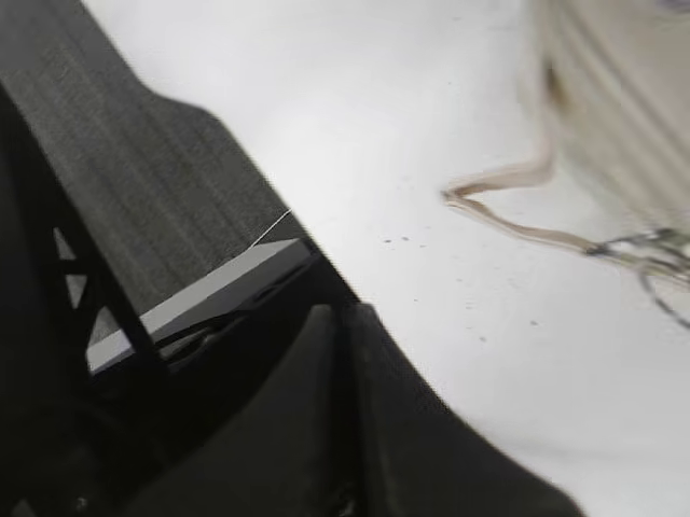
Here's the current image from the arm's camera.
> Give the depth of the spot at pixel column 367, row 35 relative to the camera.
The depth is 10.5 inches.
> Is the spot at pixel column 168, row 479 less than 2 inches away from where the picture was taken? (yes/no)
no
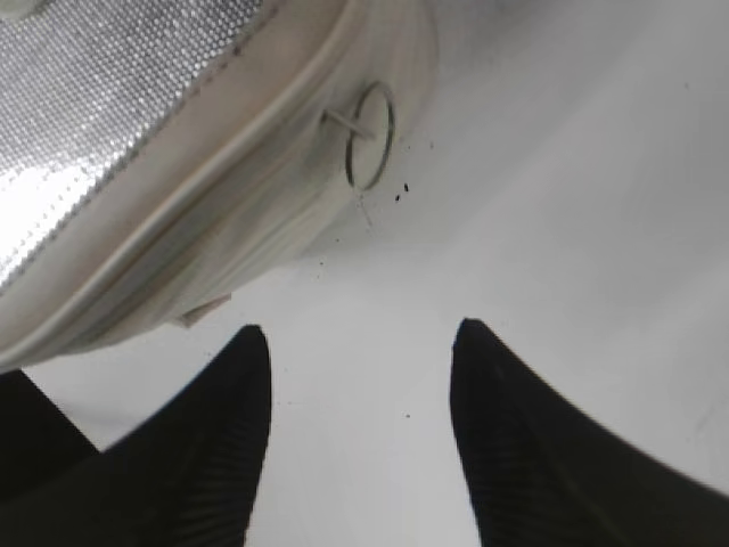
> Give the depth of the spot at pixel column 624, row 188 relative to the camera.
The depth is 8.1 inches.
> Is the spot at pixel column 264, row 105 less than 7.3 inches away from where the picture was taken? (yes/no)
yes
